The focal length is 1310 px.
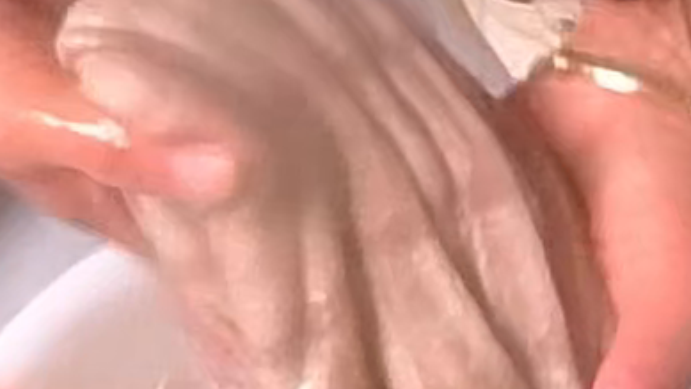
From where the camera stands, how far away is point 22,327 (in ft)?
1.674

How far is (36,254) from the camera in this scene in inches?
24.67

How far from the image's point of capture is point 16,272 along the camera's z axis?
62.6 cm

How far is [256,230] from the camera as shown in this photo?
0.939 ft

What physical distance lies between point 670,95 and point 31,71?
157mm

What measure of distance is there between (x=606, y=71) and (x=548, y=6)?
0.959ft

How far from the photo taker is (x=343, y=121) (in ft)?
1.002

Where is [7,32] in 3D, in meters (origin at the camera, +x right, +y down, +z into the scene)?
(-0.081, -0.039, 0.316)

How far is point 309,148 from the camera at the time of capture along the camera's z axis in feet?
0.980

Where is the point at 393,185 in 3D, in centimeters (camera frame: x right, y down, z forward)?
(1.1, -0.2, 30.4)

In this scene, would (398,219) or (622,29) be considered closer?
(398,219)

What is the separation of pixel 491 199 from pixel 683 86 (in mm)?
60

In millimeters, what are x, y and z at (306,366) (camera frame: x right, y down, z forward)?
(-9, 40, 302)

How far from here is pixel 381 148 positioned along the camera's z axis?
0.306 m

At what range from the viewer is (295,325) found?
0.300 meters

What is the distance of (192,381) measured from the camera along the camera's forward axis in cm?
55.2

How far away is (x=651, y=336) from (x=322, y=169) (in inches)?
3.34

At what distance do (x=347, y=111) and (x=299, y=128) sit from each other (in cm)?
1.4

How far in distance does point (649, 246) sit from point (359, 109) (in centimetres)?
7.8
